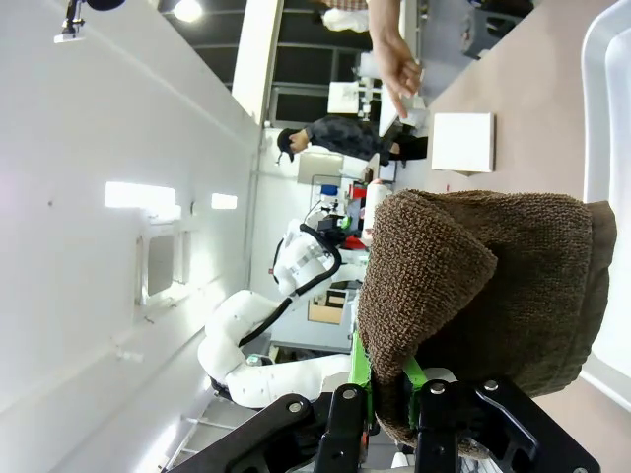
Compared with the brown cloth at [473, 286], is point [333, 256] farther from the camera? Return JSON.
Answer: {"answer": true}
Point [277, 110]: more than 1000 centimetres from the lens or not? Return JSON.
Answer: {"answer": false}
